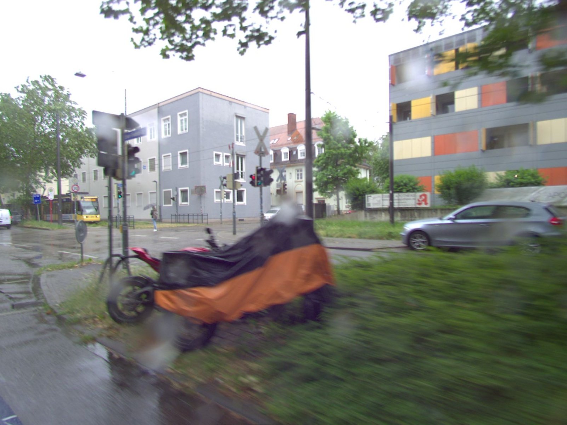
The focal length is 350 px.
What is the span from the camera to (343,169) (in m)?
26.0

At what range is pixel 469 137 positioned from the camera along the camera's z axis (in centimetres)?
2434

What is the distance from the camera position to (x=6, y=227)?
3004 centimetres

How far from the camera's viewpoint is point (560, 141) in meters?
21.5

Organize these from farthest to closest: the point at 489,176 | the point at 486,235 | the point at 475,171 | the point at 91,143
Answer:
the point at 91,143
the point at 489,176
the point at 475,171
the point at 486,235

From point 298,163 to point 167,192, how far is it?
96.4 ft

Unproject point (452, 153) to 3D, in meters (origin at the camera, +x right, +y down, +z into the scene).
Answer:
(11.47, -3.92, 24.97)

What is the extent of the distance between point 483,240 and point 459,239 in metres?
0.56

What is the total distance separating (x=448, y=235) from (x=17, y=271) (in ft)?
38.8

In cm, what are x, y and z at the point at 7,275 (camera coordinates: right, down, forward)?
(-676, 150, 825)

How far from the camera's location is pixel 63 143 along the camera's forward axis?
34814 millimetres

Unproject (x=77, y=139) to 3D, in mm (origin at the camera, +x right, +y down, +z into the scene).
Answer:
(-21507, -7439, 35526)

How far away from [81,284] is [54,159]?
57.3 ft

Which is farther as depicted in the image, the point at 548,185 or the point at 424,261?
the point at 548,185

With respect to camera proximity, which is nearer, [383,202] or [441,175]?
[383,202]

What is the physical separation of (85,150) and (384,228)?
34.5 meters

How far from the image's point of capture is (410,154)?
26.7m

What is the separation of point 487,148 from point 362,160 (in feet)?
25.6

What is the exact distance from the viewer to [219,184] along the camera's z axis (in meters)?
36.7

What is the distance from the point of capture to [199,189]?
34237 mm

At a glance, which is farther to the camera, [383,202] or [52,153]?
[52,153]

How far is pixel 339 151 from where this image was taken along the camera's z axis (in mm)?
25978

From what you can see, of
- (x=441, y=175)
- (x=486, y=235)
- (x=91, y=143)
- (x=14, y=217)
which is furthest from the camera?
(x=91, y=143)
